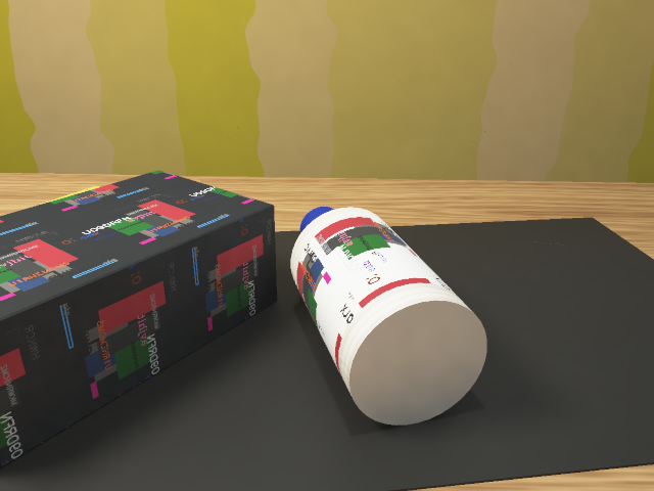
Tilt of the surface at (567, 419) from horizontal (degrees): 0
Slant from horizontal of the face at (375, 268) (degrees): 16
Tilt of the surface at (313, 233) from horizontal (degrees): 43
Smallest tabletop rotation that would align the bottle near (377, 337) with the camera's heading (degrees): 17
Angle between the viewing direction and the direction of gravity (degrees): 65
